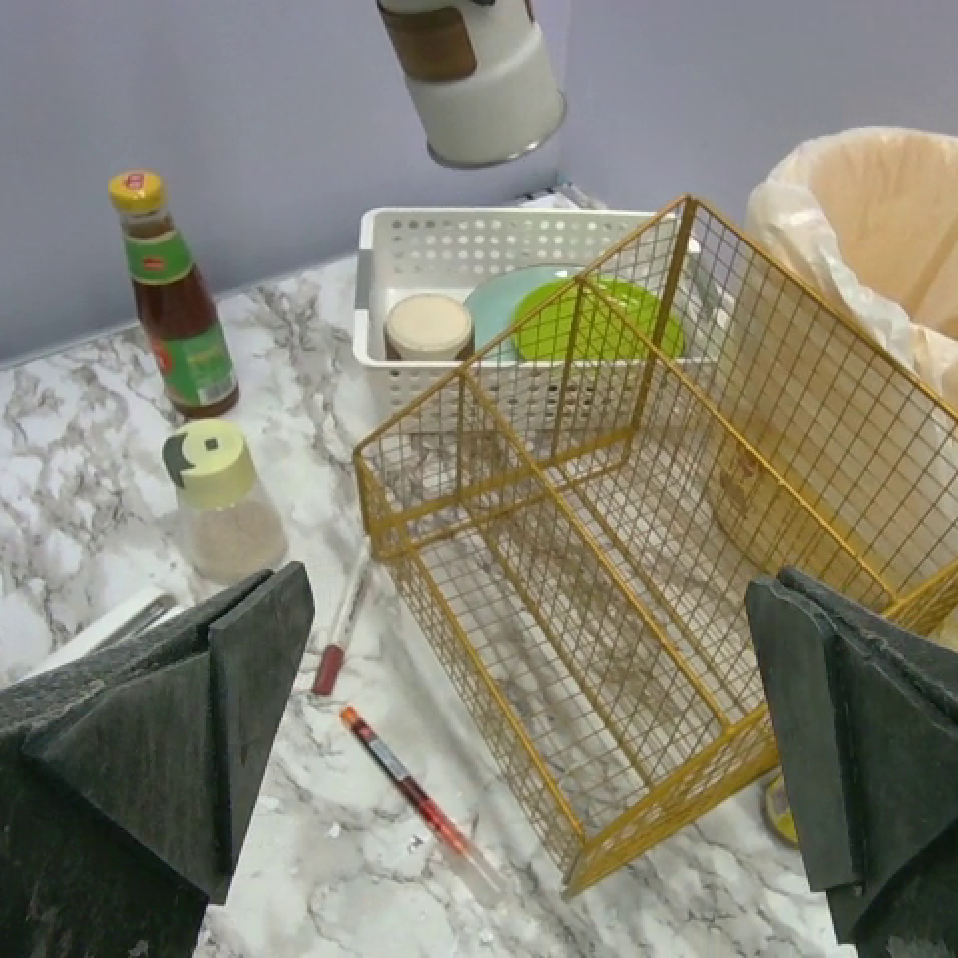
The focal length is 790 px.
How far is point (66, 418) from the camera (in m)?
0.612
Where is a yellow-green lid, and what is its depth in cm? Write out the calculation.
Position in the image: (206, 458)
Edges: (194, 421), (223, 506)
Apparent size = sqrt((223 - 194)**2 + (506 - 421)**2) = 90 px
True size ~ 5.6 cm
Distance from the camera = focal length * true size / apparent size = 790 * 5.6 / 90 = 49.2 cm
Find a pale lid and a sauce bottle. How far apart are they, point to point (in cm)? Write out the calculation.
Pale lid: at (424, 324), depth ~ 58.7 cm
Sauce bottle: at (170, 298), depth ~ 54.0 cm
Gap in the image plane ~ 16.9 cm
Depth gap = 58.7 - 54.0 = 4.7 cm
Distance = sqrt(gap in the image plane**2 + depth gap**2) = sqrt(16.9**2 + 4.7**2) = 17.5 cm
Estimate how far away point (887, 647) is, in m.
0.098
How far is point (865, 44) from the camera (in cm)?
58.0
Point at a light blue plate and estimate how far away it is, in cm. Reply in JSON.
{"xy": [495, 300], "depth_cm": 71.8}
